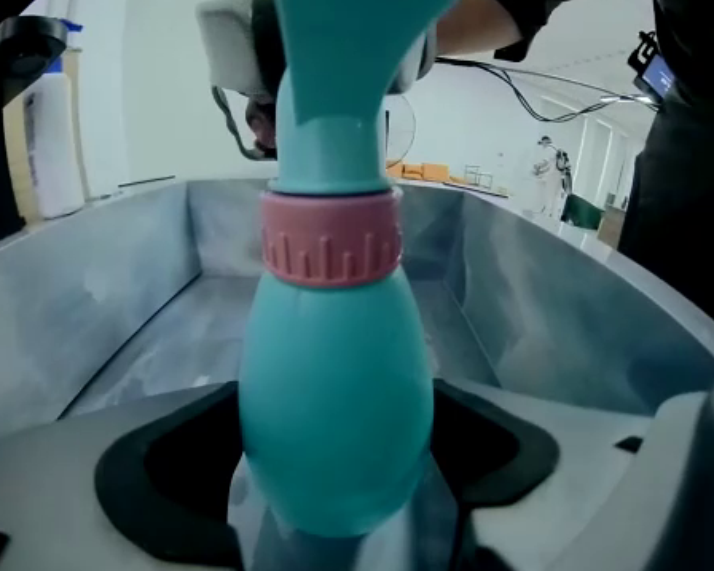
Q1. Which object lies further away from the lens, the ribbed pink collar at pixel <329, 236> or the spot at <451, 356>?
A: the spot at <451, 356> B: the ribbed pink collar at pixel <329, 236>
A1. A

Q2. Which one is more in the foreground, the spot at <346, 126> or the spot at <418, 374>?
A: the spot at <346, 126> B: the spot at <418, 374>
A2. A

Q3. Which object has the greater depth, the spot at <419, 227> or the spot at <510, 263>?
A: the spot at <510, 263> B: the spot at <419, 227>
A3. B

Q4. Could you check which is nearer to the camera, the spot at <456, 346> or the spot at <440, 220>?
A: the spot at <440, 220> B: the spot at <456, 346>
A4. B

